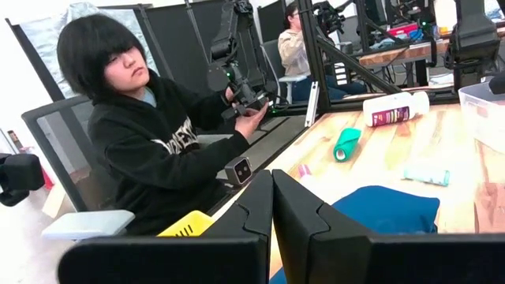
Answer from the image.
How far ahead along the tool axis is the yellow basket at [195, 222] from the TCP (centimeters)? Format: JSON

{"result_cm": 20.5}

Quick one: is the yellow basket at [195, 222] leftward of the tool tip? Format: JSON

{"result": true}

